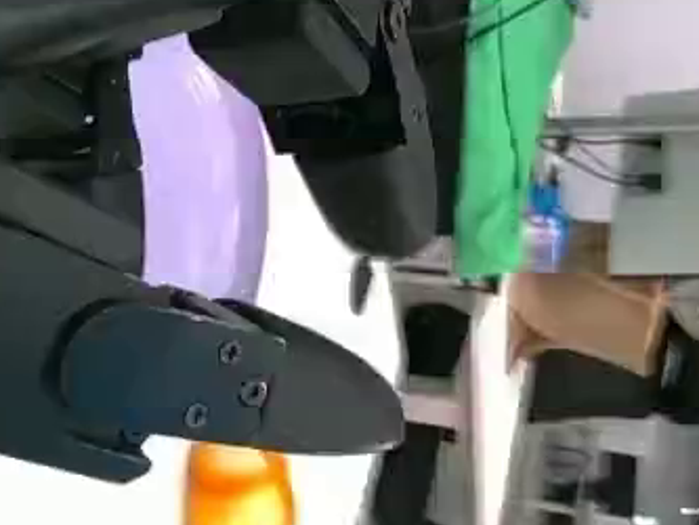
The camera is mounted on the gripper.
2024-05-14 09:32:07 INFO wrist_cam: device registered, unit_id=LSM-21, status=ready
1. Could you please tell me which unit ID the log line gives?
The unit ID in the log line is LSM-21.
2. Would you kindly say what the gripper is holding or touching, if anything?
The gripper appears to have a smooth, curved, light purple object, possibly a plate, between its fingers.
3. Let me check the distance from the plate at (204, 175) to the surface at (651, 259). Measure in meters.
1.05
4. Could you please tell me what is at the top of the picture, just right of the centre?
It is a bright green sheet of material that looks like cloth.
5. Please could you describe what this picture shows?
A black robotic gripper is seen close up over a white surface with a light purple curved object and a glossy orange object, while a cluttered room with green material and a brown box appears sideways in the background.
